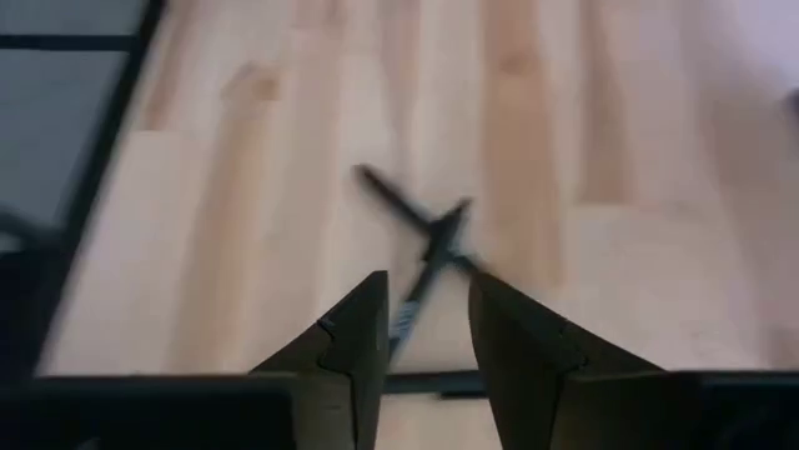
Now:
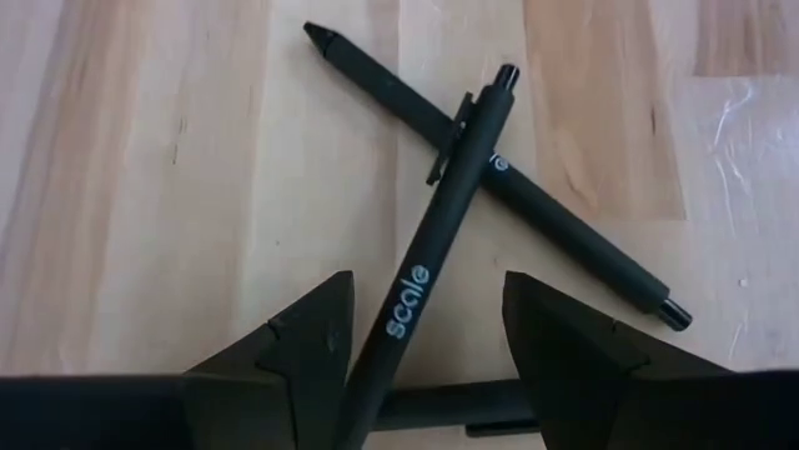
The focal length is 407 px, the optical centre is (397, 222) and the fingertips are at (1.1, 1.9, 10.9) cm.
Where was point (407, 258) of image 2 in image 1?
[409, 297]
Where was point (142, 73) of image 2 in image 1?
[261, 188]
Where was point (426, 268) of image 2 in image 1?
[418, 302]
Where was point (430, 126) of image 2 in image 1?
[425, 227]
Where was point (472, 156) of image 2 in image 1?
[447, 247]
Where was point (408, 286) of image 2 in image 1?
[407, 311]
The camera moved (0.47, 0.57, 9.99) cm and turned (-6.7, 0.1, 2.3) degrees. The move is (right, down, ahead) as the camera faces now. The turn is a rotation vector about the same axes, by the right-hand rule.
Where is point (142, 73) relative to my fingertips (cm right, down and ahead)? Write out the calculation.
In image 1: (261, 188)
Lens distortion: small
With the camera's turn undone = (261, 188) rotated by (6.7, -0.1, -2.3) degrees = (256, 145)
Shift in x = 256 - 142 = 114 px
Pixels from centre = 256 - 397 = -141 px
Depth = (focal length · move right - pixels from centre · move ahead) / shift = (407 · 0.47 - (-141) · 9.99) / 114 = (191.29 - (-1408.59)) / 114 = 1599.88 / 114 = 14.0 cm
Right of the camera = (x - centre x) · depth / focal length = (142 - 397) · 14.0 / 407 = -8.8 cm
Down from the camera = (y - centre y) · depth / focal length = (73 - 222) · 14.0 / 407 = -5.1 cm
Offset = (right, down, depth) - fingertips = (-8.8, -5.1, 14.0) - (1.1, 1.9, 10.9) = (-9.9, -7.0, 3.1) cm
Would the fingertips close on that exact spot? no
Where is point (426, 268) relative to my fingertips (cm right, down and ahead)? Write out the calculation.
In image 1: (418, 302)
Lens distortion: small, but the parallax is too slight for a reliable depth
Depth by eye ≈ 10.0 cm
Right of the camera = (x - centre x) · depth / focal length = (426 - 397) · 10.0 / 407 = 0.7 cm
Down from the camera = (y - centre y) · depth / focal length = (268 - 222) · 10.0 / 407 = 1.1 cm
Offset = (right, down, depth) - fingertips = (0.7, 1.1, 10.0) - (1.1, 1.9, 10.9) = (-0.4, -0.8, -0.9) cm
Would the fingertips close on that exact spot? yes
